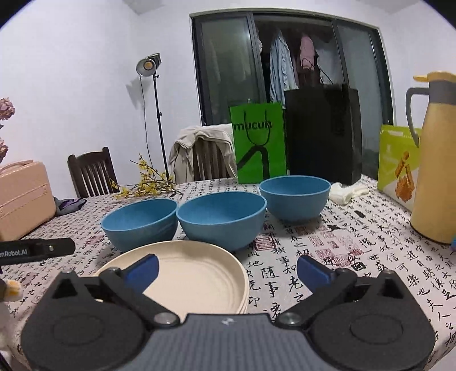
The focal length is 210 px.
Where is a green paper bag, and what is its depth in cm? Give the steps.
Pixel: (257, 124)
Endpoints: (234, 145), (284, 139)
Size in the image = sqrt((284 - 234)^2 + (145 - 139)^2) = 50 px
Actual size ≈ 17.4 cm
Depth = focal length * actual size / size in the image = 210 * 17.4 / 50 = 73.1 cm
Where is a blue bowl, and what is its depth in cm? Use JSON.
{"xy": [141, 215], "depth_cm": 43.0}
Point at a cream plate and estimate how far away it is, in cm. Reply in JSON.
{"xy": [200, 277], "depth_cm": 26.8}
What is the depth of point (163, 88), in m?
1.77
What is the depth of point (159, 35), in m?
1.61
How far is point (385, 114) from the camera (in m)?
1.96
